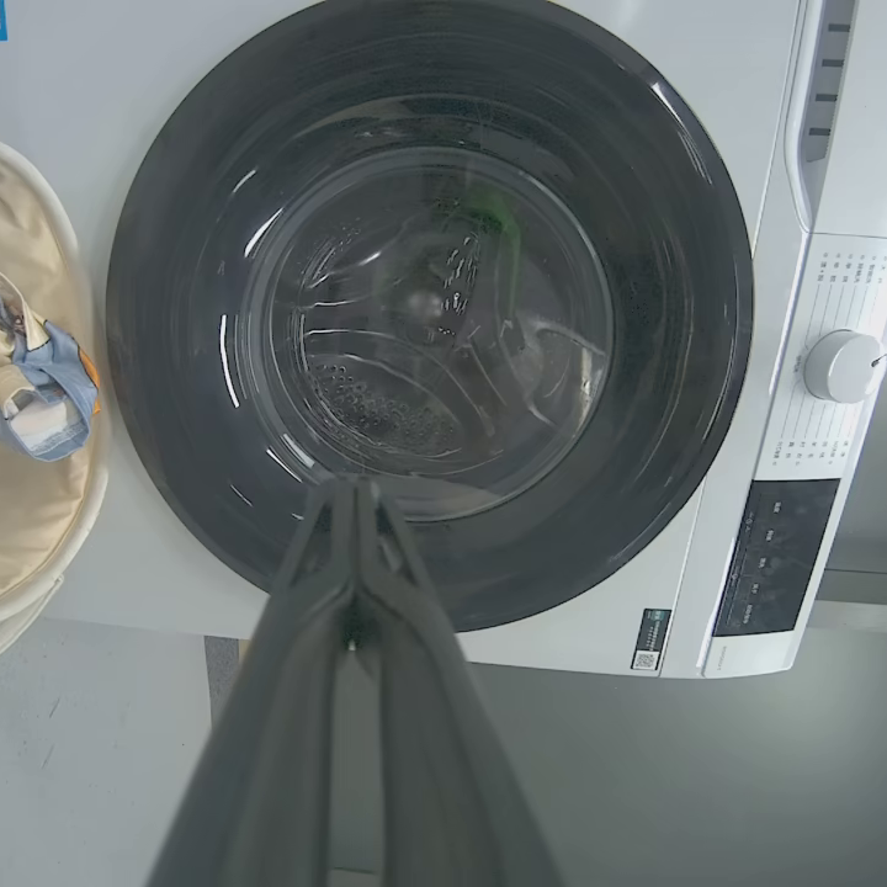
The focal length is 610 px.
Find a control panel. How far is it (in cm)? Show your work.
Pixel: (773, 556)
Edge pixels: (765, 633), (864, 237)
Span in the image = sqrt((864 - 765)**2 + (633 - 237)**2) = 408 px
True span ~ 33.7 cm
Distance from the camera = focal length * true span / span in the image = 610 * 33.7 / 408 = 50.4 cm
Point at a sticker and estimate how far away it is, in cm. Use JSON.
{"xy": [653, 623], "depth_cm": 53.4}
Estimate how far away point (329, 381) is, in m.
0.53
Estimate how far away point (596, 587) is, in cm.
53.1
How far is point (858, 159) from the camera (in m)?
0.41
